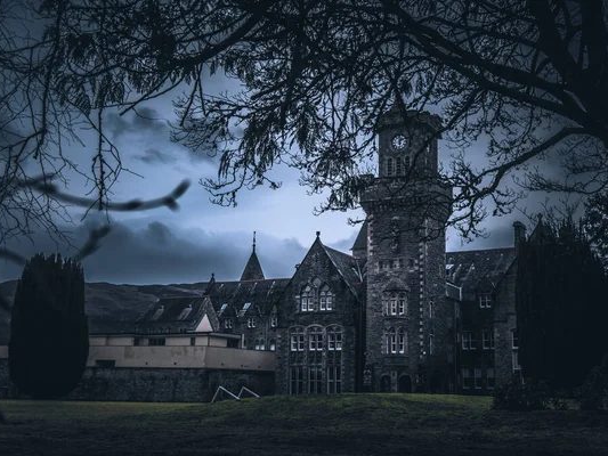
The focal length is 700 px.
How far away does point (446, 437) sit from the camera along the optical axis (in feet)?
44.1

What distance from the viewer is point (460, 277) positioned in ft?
175

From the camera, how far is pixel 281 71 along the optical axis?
886cm

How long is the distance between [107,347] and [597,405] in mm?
35760

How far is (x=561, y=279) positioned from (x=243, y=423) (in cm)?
1733

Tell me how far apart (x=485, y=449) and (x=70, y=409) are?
21.4 metres

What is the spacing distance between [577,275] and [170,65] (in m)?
25.2

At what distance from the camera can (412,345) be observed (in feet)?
152

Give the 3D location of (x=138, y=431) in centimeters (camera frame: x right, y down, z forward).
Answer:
(-346, 426, 1469)

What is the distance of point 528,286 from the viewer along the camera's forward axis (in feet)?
100

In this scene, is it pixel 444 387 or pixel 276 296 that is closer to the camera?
pixel 444 387

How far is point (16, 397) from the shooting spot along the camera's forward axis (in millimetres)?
44413

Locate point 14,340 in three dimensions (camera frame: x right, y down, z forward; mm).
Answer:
(-14296, 5545, 34772)

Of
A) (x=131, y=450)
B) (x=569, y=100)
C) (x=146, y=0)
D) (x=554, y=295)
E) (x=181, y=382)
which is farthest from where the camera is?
(x=181, y=382)

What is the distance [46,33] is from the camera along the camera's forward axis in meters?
5.21

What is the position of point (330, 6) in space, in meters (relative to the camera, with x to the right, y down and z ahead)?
(0.26, -2.22, 7.01)

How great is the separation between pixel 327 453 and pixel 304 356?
4059cm

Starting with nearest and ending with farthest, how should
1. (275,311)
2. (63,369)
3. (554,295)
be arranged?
(554,295) < (63,369) < (275,311)

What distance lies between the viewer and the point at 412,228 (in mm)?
10590

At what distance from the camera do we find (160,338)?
51.6 m

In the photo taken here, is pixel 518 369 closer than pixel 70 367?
No

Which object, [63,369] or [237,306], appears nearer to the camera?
[63,369]

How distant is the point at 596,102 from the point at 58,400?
36.3m
